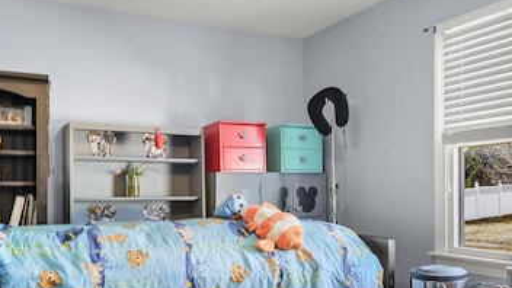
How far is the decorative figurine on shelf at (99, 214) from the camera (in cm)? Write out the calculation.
Endpoints: (86, 214), (116, 210)
True size: about 22.3 cm
Apparent size = sqrt((116 - 86)^2 + (214 - 210)^2) = 30 px
Focal length: about 580 px
Distance = focal length * true size / apparent size = 580 * 22.3 / 30 = 431.1 cm
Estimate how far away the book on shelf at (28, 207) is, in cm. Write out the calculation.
Endpoints: (31, 193), (28, 225)
True size: about 20.9 cm
Apparent size = sqrt((31 - 28)^2 + (225 - 193)^2) = 32 px
Distance = focal length * true size / apparent size = 580 * 20.9 / 32 = 378.8 cm
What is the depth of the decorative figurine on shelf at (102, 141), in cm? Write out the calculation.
Endpoints: (86, 141), (115, 141)
True size: about 21.8 cm
Apparent size = 115 - 86 = 29 px
Distance = focal length * true size / apparent size = 580 * 21.8 / 29 = 436.0 cm
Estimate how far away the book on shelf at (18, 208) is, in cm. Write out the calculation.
Endpoints: (20, 194), (16, 226)
True size: about 20.3 cm
Apparent size = sqrt((20 - 16)^2 + (226 - 194)^2) = 32 px
Distance = focal length * true size / apparent size = 580 * 20.3 / 32 = 367.9 cm
